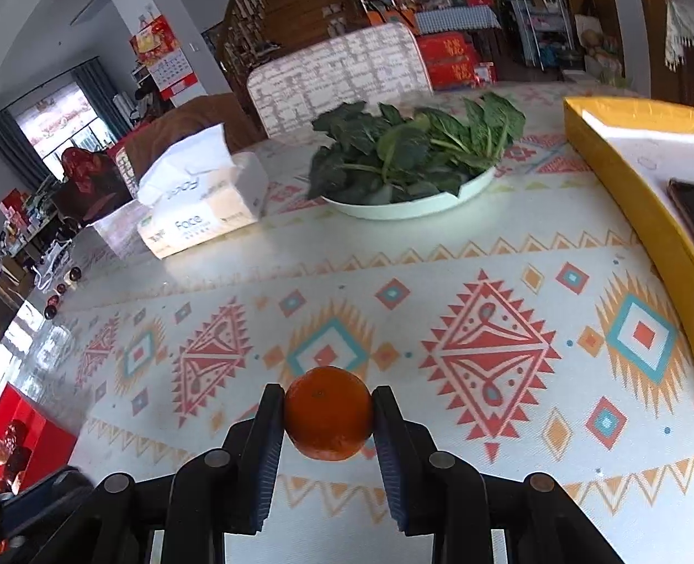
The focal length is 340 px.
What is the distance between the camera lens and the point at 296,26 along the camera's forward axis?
9.702 ft

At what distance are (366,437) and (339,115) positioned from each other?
1.007 feet

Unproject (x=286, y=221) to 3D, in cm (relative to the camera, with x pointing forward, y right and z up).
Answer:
(31.8, -5.7, 5.8)

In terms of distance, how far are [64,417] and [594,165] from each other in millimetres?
548

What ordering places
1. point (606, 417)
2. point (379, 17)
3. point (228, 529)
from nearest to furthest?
point (228, 529) → point (606, 417) → point (379, 17)

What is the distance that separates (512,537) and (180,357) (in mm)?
246

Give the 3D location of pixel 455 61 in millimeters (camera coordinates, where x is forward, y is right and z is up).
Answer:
(1653, 666, 1330)

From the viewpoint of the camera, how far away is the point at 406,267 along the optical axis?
8.75 inches

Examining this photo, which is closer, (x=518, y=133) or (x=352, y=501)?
(x=352, y=501)

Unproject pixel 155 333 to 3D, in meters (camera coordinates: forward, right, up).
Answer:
(0.269, -0.173, -0.044)

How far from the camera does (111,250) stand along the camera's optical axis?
0.50 meters

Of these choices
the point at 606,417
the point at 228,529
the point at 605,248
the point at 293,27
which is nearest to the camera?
the point at 228,529

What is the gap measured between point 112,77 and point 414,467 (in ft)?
26.30

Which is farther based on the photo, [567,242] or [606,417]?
[567,242]

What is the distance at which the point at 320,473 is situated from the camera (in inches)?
5.64

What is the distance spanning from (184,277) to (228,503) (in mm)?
295

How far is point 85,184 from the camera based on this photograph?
8.858 ft

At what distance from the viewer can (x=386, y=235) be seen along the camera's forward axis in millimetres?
253

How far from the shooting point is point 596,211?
19.8 cm

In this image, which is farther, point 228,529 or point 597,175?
point 597,175

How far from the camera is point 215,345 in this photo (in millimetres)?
230

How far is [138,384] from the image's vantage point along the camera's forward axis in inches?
9.04

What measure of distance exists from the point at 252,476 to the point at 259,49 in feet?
13.21
